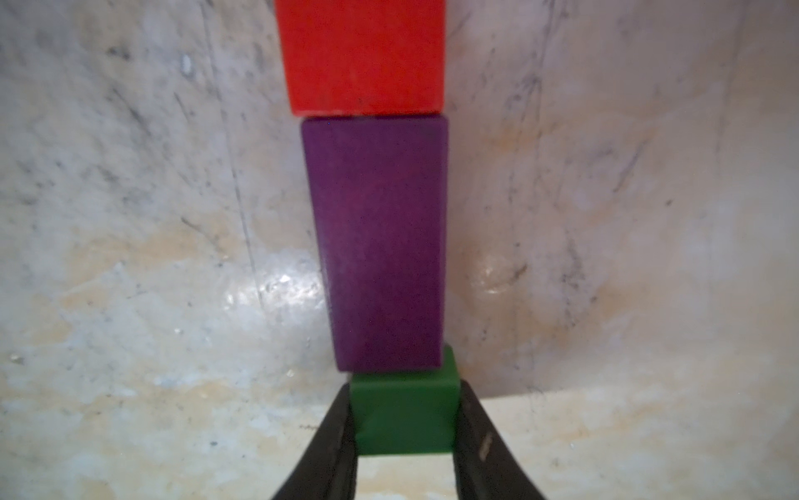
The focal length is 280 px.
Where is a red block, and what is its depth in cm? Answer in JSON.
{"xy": [375, 80], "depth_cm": 5.3}
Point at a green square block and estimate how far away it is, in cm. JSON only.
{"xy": [403, 405], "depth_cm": 8.0}
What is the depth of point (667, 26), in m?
0.063
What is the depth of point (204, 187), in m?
0.073
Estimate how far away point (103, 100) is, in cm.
6.6
